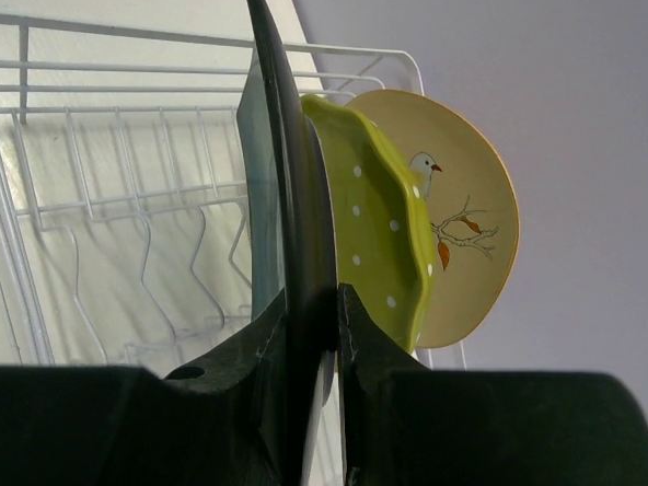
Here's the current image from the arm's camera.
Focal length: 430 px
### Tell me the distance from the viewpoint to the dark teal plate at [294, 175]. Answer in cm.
11.3 cm

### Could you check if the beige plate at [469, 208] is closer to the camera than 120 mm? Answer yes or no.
no

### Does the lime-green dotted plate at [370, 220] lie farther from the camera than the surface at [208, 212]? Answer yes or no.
no

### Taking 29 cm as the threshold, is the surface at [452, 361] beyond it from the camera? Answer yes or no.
yes

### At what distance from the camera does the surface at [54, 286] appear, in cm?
29.1 cm

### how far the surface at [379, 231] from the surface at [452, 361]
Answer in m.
0.265 m

